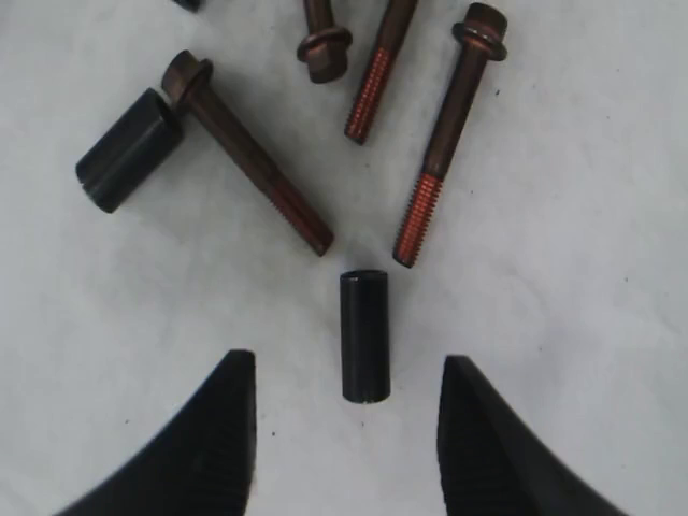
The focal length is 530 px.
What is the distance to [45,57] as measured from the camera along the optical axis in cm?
16.4

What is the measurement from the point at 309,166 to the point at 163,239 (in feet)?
0.173

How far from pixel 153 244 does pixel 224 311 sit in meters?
0.031

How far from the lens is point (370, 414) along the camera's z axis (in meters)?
0.179

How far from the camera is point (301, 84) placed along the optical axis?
0.167 meters

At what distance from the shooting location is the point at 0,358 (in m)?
0.174

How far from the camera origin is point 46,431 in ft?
0.580

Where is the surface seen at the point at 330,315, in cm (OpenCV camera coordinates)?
(-0.5, 2.7, 17.7)

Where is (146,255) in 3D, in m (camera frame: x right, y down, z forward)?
(-0.064, 0.007, 0.173)

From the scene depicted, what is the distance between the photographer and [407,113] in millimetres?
169

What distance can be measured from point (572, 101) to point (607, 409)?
103 millimetres

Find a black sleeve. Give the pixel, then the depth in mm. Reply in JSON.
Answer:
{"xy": [364, 337], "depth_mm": 165}

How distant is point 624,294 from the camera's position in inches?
6.95

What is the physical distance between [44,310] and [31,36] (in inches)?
3.37

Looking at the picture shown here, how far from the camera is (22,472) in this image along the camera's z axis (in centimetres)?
17.8
